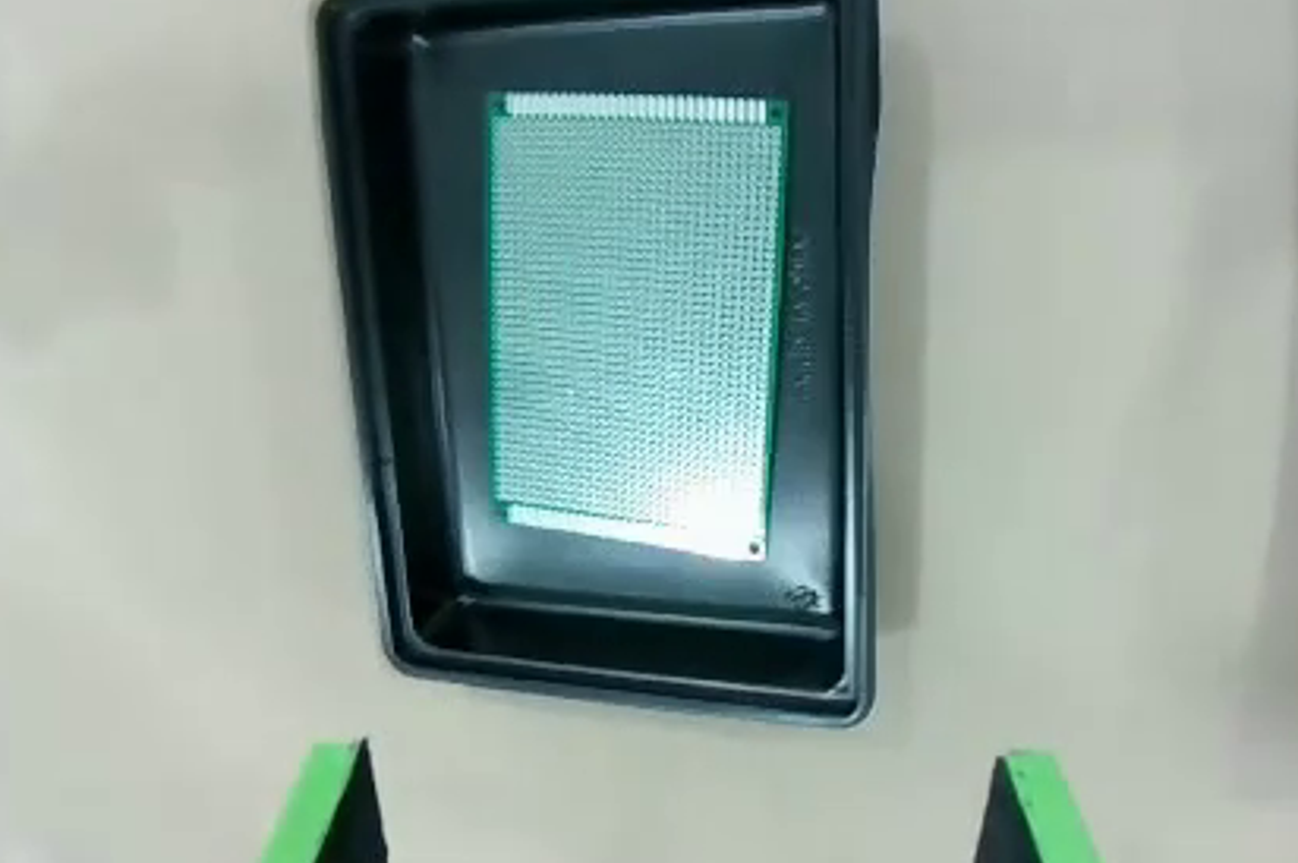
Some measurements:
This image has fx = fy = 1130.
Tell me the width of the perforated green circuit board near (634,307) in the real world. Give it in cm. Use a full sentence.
The perforated green circuit board near (634,307) has a width of 7.8 centimeters.
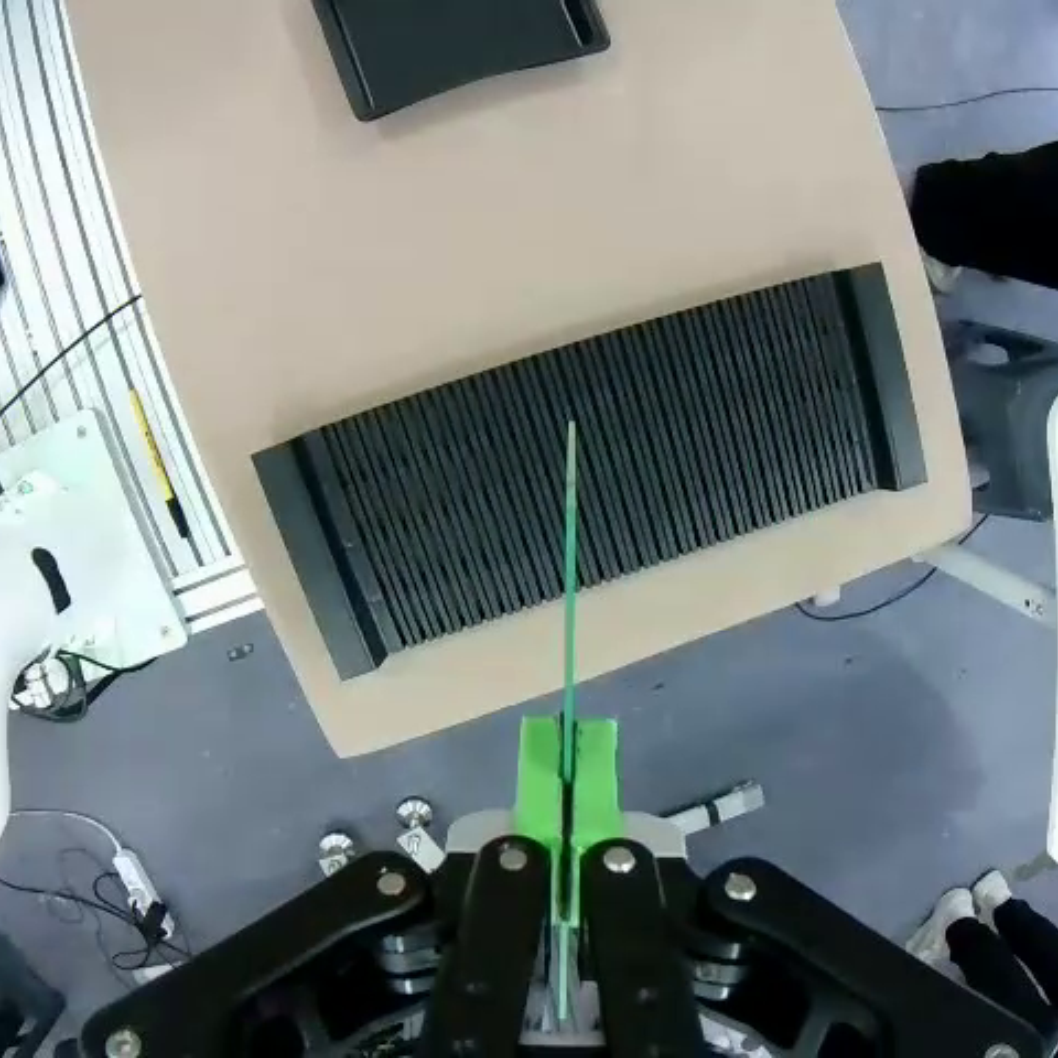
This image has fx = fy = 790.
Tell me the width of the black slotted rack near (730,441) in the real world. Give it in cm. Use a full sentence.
The black slotted rack near (730,441) has a width of 17.7 centimeters.
